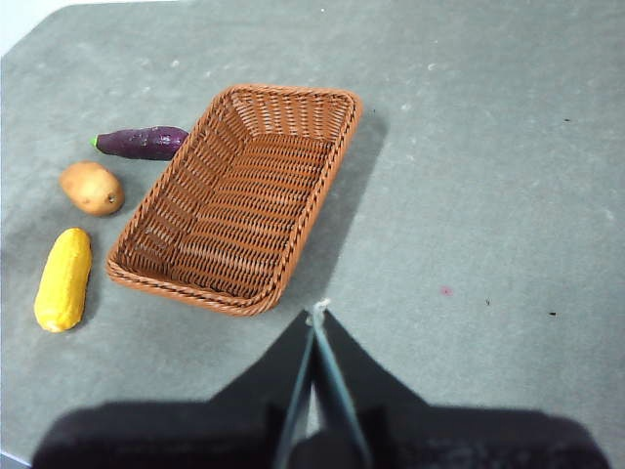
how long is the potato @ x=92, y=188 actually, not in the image I'd guess 0.079 m.
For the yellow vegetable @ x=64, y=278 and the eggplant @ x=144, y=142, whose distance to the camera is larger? The eggplant is the more distant one.
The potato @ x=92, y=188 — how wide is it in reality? It's about 0.056 m across.
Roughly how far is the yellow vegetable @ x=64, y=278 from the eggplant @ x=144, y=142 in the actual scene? I get 0.204 m.
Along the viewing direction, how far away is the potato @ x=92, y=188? Depth: 0.522 m.
